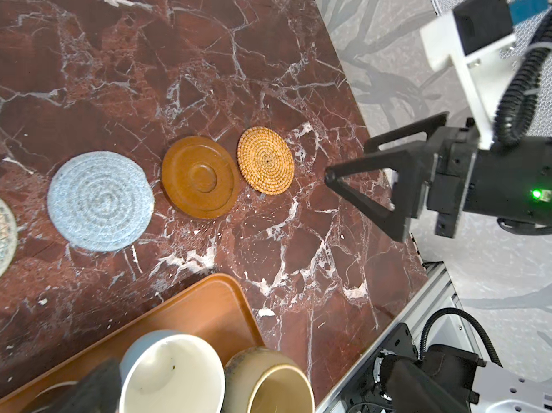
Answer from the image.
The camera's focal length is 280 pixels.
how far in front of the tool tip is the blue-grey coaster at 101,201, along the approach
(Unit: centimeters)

It's 23.0 cm.

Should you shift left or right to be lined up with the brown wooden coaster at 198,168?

left

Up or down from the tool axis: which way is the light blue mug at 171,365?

Move the gripper down.

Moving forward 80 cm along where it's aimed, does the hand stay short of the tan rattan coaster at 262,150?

Nope.

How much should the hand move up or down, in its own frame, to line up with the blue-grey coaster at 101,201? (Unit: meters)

It's 0.037 m down in the gripper's frame.

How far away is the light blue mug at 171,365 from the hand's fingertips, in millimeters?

My estimate: 259 mm.

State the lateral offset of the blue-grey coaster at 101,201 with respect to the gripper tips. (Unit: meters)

It's 0.168 m left.

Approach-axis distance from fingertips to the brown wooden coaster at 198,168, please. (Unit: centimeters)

Roughly 31.1 cm.

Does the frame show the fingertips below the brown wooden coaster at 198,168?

Yep.

